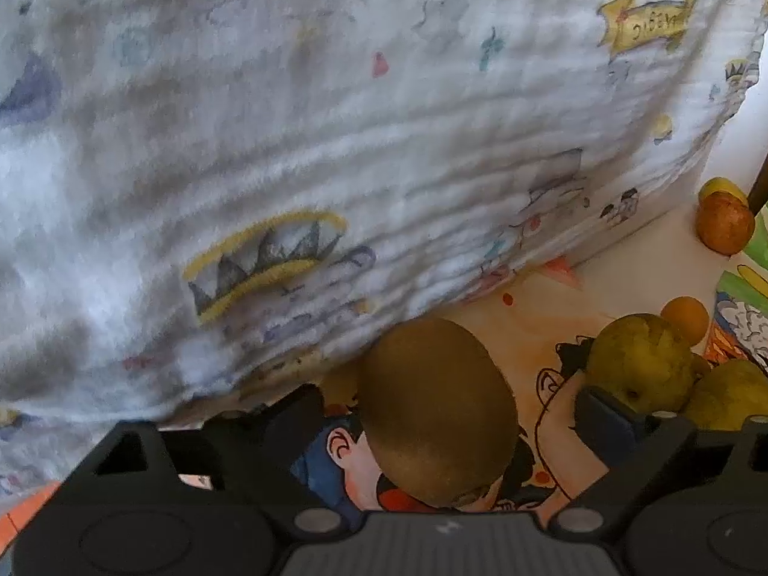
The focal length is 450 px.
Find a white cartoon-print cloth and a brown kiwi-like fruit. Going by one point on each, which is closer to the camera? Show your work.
White cartoon-print cloth: at (269, 112), depth ≈ 6.4 cm
Brown kiwi-like fruit: at (437, 406), depth ≈ 12.8 cm
Comparison: 6.4 < 12.8
Answer: white cartoon-print cloth
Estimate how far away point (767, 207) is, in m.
0.42
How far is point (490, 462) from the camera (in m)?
0.13
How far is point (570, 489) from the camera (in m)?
0.17
